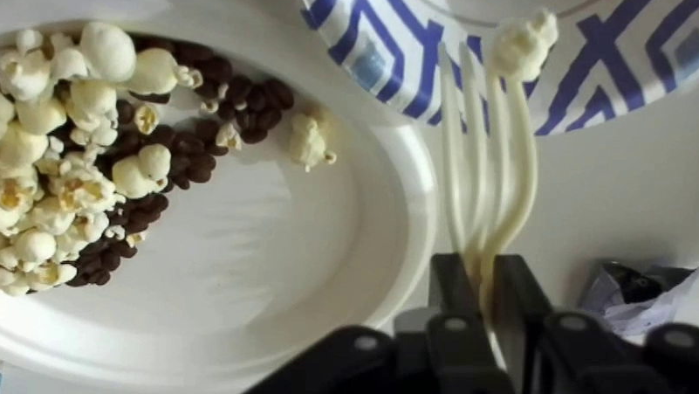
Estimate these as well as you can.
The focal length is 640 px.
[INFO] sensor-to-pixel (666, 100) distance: 25.0 centimetres.
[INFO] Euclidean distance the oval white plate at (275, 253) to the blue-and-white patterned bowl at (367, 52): 13.1 centimetres.
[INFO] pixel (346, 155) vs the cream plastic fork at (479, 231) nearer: The cream plastic fork at (479, 231).
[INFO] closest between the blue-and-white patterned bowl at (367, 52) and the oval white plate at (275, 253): The blue-and-white patterned bowl.
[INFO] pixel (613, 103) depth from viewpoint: 20.1 centimetres.
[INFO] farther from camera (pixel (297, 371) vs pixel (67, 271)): Pixel (67, 271).
